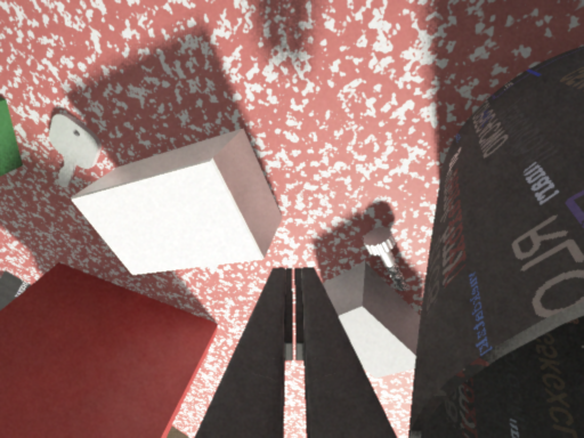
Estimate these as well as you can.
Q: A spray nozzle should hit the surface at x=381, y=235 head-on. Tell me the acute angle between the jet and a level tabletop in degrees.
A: 1
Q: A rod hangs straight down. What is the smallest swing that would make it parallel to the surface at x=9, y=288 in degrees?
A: 63
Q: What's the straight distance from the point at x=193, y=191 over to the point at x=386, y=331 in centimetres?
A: 11.3
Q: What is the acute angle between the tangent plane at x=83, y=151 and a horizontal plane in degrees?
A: 0
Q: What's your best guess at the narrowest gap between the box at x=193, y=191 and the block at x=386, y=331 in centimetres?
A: 4.9
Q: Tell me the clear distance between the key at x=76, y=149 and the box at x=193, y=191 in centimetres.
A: 1.1
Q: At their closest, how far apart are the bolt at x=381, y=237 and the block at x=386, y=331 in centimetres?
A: 0.7
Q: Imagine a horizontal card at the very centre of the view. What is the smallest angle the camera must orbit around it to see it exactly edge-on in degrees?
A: 52
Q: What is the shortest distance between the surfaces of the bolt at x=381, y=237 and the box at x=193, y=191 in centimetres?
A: 4.3
